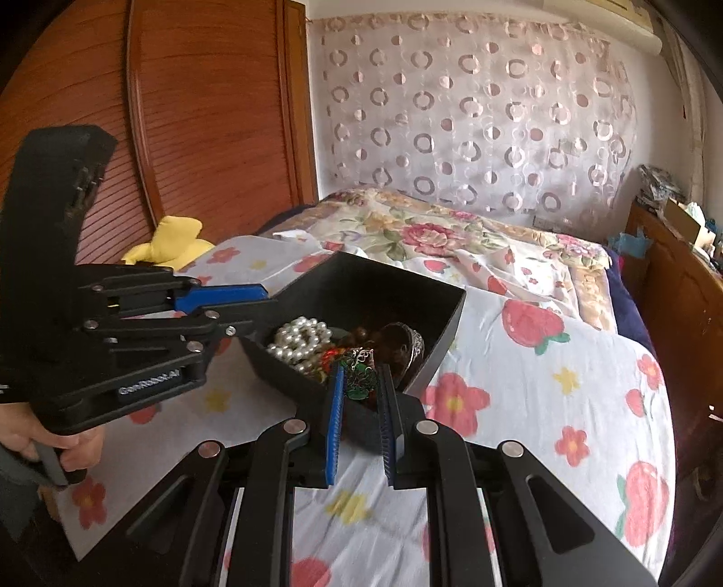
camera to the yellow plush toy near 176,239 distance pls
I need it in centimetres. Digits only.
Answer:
55.9
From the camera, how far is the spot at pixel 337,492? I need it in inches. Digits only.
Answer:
5.6
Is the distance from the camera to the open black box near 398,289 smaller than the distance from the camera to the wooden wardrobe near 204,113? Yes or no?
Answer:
Yes
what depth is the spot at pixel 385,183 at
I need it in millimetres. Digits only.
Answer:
1942
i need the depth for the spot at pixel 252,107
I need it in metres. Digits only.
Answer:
0.824
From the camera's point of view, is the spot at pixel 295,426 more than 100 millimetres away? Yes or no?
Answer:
No
